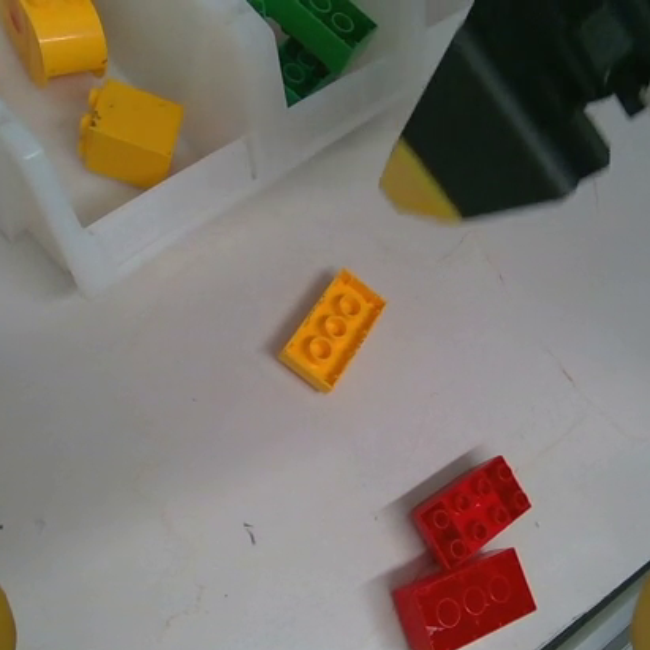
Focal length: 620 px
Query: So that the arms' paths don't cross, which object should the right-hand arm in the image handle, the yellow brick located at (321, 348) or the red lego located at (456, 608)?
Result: The red lego
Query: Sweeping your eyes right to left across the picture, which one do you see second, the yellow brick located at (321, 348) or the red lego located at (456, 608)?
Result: The yellow brick
